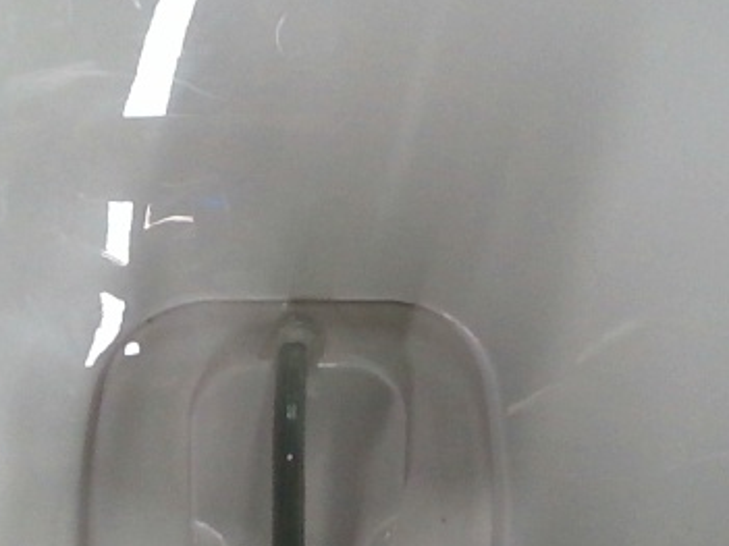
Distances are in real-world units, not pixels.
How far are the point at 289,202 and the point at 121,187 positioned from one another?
3.8cm

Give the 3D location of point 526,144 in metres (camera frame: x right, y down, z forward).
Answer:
(0.037, -0.029, 0.186)

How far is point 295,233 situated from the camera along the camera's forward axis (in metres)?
0.189

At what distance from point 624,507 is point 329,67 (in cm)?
12.9

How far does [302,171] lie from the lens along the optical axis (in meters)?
0.184

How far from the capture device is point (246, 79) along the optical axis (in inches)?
6.93

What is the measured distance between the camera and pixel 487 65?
18.0 cm

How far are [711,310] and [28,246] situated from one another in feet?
0.522

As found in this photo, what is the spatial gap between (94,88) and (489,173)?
90 mm

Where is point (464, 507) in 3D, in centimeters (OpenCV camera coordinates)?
(2.5, 5.9, 20.1)

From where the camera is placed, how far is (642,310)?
19.3cm

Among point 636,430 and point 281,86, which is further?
point 636,430

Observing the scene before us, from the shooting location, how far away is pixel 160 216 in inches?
7.22

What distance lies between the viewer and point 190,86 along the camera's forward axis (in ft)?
0.575

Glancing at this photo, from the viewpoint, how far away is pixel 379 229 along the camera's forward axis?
0.191 meters

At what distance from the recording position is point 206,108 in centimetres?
17.7

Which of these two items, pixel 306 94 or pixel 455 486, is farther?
pixel 455 486

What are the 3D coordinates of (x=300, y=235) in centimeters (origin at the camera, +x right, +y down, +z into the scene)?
(-1.5, -0.9, 18.9)

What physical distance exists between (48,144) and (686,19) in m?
0.141

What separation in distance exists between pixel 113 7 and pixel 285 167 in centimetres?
4.9
